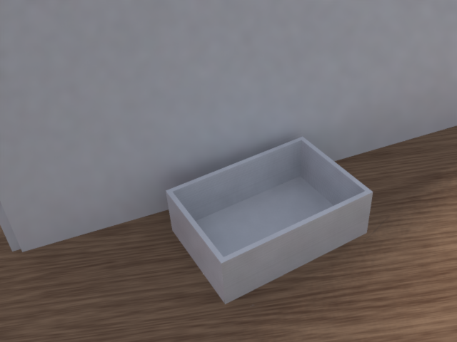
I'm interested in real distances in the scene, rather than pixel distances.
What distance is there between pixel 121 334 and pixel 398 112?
0.898 feet

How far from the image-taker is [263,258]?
0.323 metres

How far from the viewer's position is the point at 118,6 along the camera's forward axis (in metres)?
0.298

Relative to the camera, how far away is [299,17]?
1.131ft

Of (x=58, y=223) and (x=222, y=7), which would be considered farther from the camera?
(x=58, y=223)

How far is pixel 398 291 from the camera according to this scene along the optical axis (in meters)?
0.328

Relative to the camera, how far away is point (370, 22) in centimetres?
36.8

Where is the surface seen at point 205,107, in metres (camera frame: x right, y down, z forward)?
(-0.016, -0.043, 0.359)

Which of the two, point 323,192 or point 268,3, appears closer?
point 268,3

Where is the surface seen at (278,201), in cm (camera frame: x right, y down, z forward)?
(3.7, 2.3, 39.5)

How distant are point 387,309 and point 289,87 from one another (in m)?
0.163

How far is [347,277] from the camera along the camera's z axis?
1.111 feet

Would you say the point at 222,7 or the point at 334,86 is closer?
the point at 222,7

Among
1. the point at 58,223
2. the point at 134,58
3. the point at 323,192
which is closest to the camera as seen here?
the point at 134,58

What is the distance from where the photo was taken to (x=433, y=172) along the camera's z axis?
1.367 feet

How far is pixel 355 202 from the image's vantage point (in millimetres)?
342

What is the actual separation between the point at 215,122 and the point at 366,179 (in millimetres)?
132

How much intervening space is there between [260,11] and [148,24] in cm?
7.3

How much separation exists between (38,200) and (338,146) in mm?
231

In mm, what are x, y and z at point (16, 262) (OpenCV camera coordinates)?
(-146, 63, 365)

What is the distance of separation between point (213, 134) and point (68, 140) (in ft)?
0.327

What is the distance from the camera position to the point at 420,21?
383 millimetres

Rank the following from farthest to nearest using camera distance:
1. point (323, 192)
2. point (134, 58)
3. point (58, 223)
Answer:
point (323, 192) → point (58, 223) → point (134, 58)
